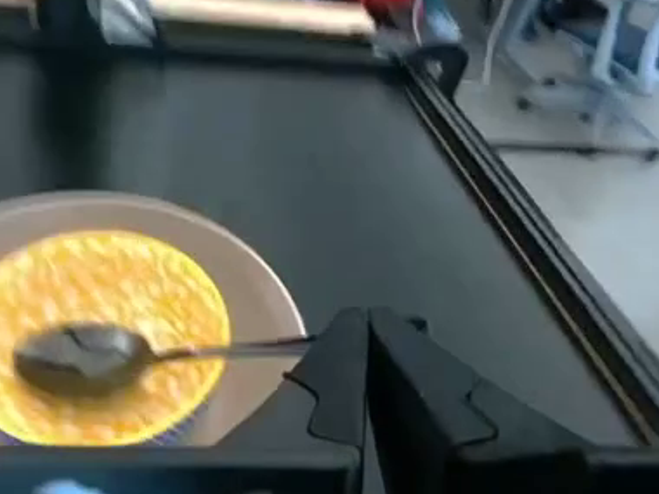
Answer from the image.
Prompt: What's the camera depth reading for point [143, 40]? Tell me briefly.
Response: It's about 54.0 centimetres away.

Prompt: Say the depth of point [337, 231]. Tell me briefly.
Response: That's 43.7 centimetres.

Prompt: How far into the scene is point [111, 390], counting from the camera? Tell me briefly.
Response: 25.3 centimetres from the camera.

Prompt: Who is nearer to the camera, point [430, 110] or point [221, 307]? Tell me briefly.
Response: Point [221, 307], it seems.

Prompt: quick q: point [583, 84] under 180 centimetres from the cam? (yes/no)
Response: no

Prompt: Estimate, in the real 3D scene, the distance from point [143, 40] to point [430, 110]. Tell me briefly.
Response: Roughly 29.9 centimetres.

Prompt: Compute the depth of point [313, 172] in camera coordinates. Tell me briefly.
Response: It's 48.1 centimetres away.

